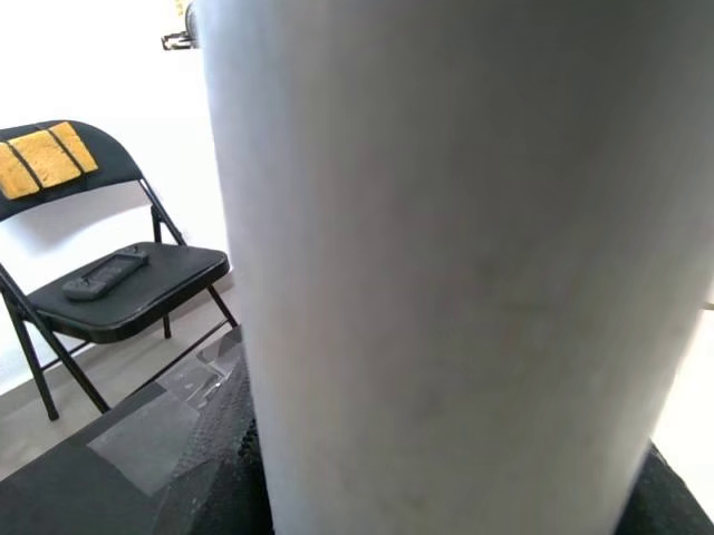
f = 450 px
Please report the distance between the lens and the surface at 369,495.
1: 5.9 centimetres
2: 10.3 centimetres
1
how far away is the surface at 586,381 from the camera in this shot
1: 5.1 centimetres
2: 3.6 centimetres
1
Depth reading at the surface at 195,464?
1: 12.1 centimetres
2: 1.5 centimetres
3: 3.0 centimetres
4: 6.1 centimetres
4
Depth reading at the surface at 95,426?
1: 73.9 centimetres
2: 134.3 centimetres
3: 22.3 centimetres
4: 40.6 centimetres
3
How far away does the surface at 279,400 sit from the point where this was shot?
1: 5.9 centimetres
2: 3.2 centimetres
1
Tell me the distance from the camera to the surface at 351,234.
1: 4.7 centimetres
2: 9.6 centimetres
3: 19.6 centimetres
1
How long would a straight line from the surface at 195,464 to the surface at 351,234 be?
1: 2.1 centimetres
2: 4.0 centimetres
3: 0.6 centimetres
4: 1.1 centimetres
2
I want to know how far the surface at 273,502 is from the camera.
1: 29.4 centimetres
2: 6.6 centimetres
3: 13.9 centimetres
2
